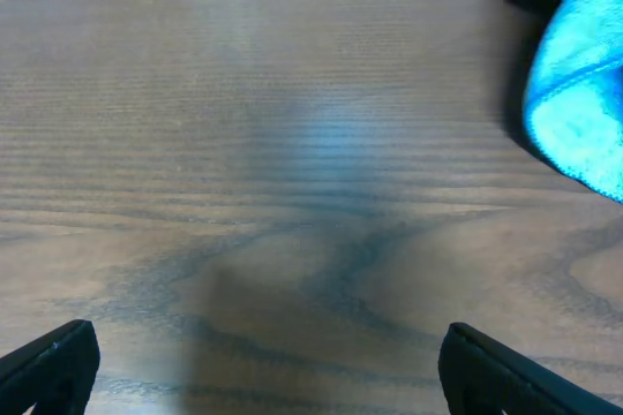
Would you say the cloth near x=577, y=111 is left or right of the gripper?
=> Right.
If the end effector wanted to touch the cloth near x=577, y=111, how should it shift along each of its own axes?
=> 17.6 centimetres to the right, 3.0 centimetres up and 14.1 centimetres forward.
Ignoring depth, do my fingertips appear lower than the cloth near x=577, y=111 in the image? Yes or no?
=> Yes.
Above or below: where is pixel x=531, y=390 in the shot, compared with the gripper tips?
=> Below.
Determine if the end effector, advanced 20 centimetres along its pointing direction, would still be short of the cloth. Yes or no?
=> No.
